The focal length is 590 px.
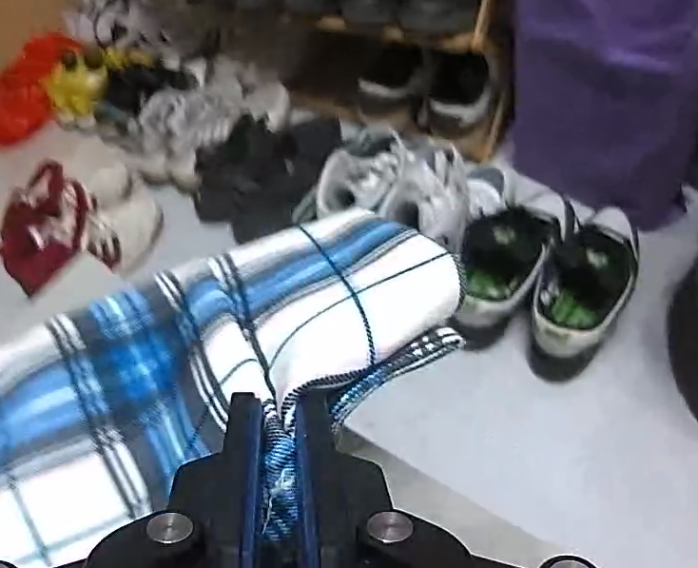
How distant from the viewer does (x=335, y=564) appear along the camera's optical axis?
76mm

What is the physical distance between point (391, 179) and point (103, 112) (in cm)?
62.3

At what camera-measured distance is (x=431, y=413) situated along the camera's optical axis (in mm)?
630

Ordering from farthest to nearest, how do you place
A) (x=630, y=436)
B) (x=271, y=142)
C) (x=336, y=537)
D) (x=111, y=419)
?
(x=271, y=142)
(x=630, y=436)
(x=111, y=419)
(x=336, y=537)

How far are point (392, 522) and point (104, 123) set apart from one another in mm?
1119

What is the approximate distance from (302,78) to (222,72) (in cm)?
16.7

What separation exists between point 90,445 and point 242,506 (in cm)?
9.5

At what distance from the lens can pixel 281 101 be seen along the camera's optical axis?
96.0cm

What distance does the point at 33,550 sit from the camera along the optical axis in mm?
139

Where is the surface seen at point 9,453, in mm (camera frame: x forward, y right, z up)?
(155, -104, -55)

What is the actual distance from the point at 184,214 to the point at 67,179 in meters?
0.202

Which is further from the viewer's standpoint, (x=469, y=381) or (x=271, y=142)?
(x=271, y=142)

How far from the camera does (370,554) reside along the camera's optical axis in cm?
7.6

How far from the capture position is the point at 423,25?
0.719 m

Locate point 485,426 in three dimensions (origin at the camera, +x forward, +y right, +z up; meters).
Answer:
(0.610, 0.149, -0.154)

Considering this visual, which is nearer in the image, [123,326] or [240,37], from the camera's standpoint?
[123,326]

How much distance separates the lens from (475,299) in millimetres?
637

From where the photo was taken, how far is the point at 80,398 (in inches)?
6.44

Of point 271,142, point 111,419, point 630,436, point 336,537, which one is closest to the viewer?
point 336,537

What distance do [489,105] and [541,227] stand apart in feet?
0.743

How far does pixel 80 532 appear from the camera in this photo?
0.469 ft

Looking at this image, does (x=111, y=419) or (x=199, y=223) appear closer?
(x=111, y=419)

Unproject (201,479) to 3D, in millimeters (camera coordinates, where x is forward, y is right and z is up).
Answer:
(92, -24, -33)
